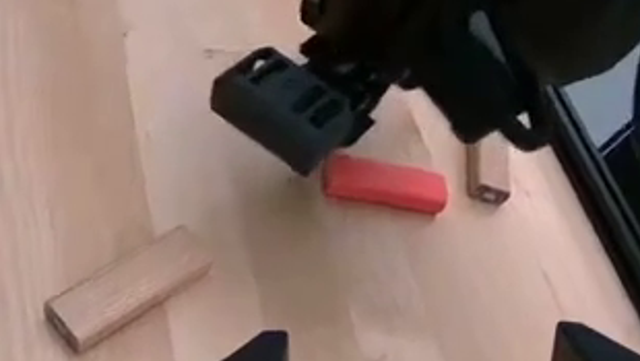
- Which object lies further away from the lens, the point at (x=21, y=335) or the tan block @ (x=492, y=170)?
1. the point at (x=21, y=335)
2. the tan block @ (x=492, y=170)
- 2
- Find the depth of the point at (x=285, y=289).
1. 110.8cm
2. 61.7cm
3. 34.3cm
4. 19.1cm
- 3
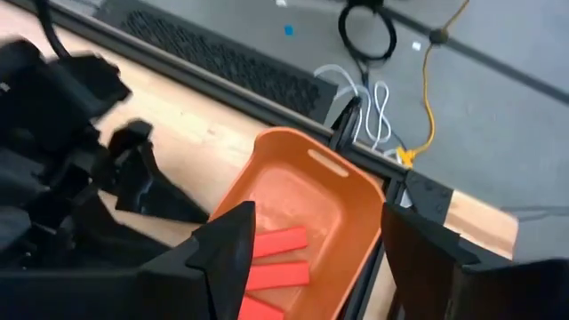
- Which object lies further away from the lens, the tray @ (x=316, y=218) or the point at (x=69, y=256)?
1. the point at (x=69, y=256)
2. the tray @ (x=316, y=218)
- 2
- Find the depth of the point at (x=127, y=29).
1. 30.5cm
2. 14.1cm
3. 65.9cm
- 3
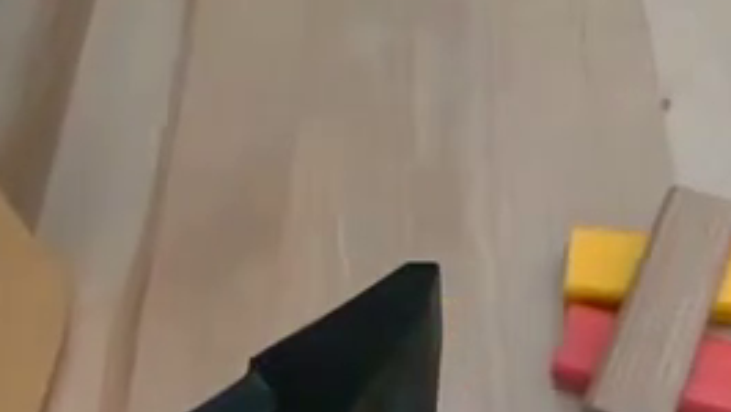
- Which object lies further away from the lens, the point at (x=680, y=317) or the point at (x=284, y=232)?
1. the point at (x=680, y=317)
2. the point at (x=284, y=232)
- 2
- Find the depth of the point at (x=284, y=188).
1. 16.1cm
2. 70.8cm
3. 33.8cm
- 3
